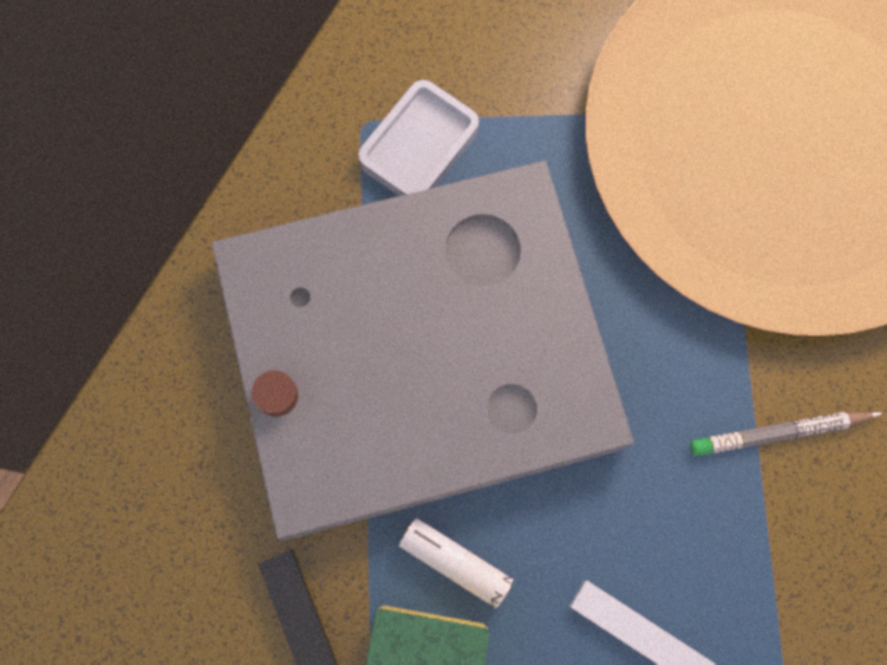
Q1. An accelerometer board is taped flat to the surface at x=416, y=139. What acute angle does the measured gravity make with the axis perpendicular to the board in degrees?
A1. 0

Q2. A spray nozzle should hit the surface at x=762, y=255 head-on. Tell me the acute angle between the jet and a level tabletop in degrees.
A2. 90

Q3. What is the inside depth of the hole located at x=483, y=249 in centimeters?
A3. 1

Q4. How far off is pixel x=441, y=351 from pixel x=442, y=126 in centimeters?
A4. 16

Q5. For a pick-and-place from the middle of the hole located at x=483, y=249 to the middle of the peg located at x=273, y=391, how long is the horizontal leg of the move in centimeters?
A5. 15

